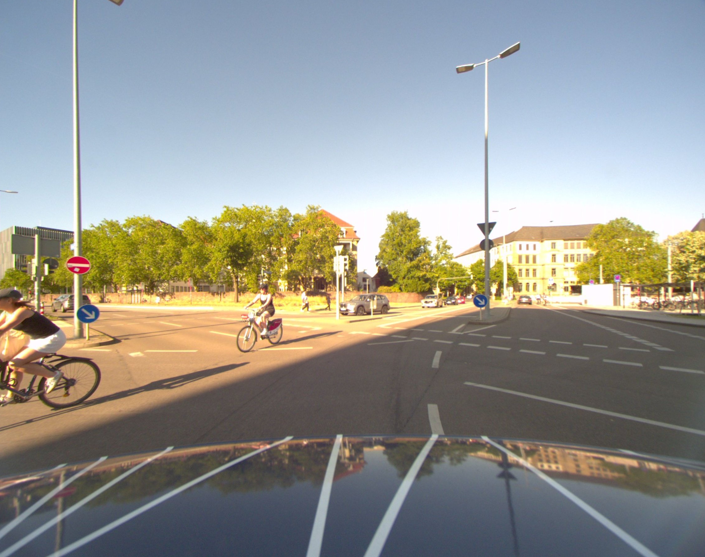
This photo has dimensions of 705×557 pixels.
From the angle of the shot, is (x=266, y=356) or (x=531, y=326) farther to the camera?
(x=531, y=326)

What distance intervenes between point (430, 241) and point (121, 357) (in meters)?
68.9

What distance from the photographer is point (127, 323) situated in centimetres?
1499

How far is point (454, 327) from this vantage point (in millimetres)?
12575

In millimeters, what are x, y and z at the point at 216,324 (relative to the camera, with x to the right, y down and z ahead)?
(-6991, 2376, 14024)

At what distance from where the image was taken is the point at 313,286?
214 feet

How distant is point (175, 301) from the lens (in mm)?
46014

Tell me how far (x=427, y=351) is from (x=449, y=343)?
1.47 metres

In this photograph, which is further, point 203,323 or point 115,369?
point 203,323

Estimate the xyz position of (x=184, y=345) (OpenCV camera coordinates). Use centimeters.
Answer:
(-532, 212, 854)

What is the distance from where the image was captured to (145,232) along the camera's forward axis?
184 feet

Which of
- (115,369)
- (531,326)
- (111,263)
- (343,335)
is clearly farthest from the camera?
(111,263)

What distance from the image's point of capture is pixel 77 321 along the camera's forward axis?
1651 cm

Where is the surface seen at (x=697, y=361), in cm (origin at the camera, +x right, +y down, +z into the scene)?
(776, 187, 663)

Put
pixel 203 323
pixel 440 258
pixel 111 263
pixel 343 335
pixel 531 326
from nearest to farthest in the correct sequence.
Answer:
pixel 343 335, pixel 531 326, pixel 203 323, pixel 111 263, pixel 440 258

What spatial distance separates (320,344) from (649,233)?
312ft

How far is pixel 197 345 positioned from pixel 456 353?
766 cm

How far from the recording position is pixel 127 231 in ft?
186

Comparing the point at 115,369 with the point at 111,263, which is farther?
the point at 111,263

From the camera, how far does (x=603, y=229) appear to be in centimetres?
7631

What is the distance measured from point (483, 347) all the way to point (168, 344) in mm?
9807

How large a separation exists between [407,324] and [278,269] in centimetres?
3976

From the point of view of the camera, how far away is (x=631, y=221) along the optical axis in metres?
73.6
